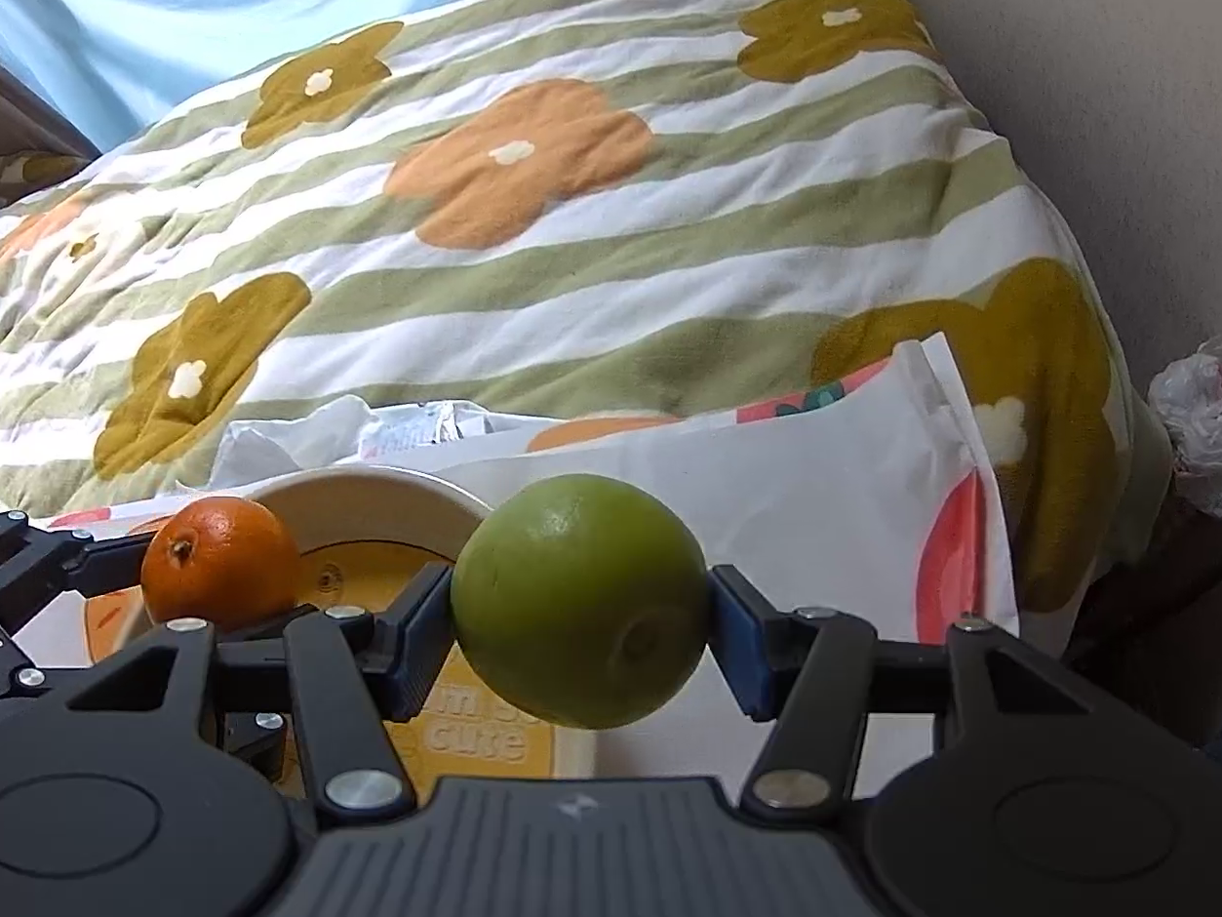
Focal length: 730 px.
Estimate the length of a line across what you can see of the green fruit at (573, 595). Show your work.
Real size ≈ 4.6 cm
Edge pixels: (476, 530), (692, 674)
Size in the image = √((692 − 476)² + (674 − 530)²) = 260 px
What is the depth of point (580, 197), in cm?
67.2
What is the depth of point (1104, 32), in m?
0.515
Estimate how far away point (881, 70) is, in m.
0.624
